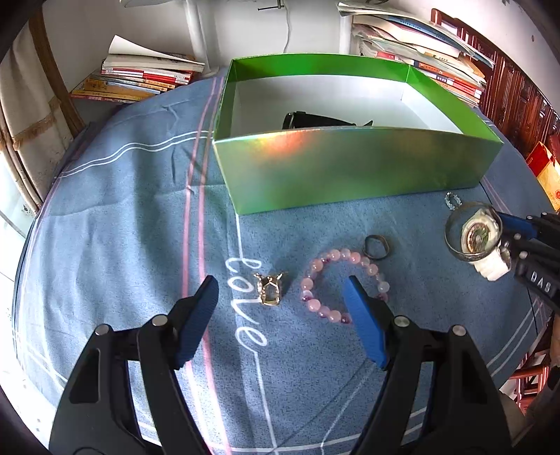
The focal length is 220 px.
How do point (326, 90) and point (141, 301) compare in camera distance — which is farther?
point (326, 90)

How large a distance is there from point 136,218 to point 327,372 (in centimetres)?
20.4

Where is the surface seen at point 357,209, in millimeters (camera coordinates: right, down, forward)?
(65, -11, 171)

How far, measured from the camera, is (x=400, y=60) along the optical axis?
29.4cm

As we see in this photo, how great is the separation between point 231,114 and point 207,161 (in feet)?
0.188

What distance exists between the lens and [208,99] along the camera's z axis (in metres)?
0.303

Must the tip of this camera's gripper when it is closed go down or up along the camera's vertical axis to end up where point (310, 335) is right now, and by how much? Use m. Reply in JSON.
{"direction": "down", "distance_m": 0.036}

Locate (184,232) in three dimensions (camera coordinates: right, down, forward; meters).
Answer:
(-0.079, 0.008, 0.167)

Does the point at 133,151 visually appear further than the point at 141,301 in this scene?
Yes

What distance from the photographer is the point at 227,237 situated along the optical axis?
0.164 metres

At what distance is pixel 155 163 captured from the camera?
22.1cm

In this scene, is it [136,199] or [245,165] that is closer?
[245,165]

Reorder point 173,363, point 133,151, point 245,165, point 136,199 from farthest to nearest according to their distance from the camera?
point 133,151, point 136,199, point 245,165, point 173,363

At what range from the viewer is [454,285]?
0.414ft

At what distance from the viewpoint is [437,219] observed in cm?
16.0

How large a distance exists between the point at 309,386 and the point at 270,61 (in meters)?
0.337

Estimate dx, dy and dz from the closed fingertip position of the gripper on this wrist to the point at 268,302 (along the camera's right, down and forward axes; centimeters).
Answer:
(-0.7, 1.7, 0.2)

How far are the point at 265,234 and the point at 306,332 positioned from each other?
77 mm

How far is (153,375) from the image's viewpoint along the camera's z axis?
0.145 feet

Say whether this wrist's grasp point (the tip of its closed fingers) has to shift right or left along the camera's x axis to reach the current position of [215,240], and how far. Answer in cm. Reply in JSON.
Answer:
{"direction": "left", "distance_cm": 4.9}

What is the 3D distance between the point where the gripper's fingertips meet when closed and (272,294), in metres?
0.014

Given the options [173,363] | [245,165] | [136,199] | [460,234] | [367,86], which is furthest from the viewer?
[367,86]

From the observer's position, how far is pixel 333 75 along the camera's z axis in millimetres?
250

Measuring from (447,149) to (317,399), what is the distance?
0.202 meters

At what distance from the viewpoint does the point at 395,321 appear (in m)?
0.070

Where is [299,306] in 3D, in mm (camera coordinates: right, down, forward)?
(13, 55, 133)

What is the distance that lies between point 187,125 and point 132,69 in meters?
0.223
